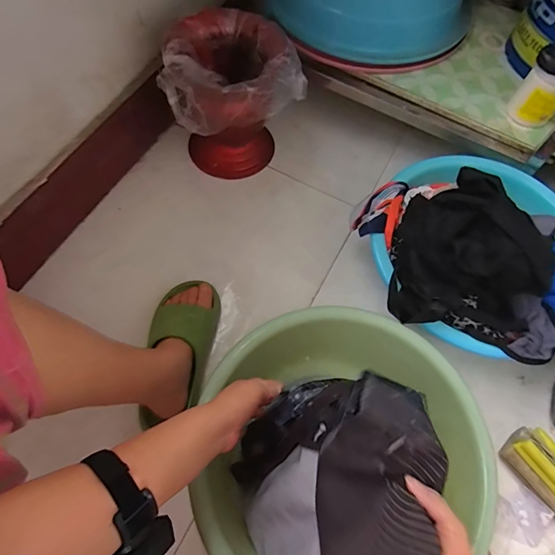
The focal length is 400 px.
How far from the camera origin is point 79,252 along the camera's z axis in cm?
74.8

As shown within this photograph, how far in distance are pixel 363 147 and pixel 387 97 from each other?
11.8cm

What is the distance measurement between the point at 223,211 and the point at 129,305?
0.264 meters

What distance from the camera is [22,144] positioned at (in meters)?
0.649

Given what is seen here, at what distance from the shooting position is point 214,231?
809 millimetres

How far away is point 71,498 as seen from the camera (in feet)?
1.007

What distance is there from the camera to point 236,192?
830mm

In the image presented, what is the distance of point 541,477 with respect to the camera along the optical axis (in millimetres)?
593

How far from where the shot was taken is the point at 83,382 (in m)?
0.415

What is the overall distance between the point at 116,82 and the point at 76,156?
0.157 meters

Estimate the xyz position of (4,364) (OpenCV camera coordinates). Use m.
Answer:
(-0.221, 0.070, 0.319)

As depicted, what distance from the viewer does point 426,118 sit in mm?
802

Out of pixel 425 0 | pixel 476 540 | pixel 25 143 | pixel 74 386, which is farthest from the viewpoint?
pixel 425 0

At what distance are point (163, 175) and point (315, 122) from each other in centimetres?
35.6

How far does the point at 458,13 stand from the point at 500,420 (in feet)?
2.633

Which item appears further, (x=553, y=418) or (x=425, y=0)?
(x=425, y=0)

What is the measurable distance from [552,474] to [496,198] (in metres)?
0.414

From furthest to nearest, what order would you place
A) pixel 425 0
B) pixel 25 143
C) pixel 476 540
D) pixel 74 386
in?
pixel 425 0 > pixel 25 143 > pixel 476 540 > pixel 74 386

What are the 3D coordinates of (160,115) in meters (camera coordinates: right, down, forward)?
(-0.255, -0.354, 0.868)

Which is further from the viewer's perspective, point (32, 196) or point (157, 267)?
point (157, 267)

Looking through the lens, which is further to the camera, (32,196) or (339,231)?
(339,231)

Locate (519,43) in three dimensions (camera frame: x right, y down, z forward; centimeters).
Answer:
(48.8, -47.2, 80.6)

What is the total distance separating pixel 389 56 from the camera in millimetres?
834
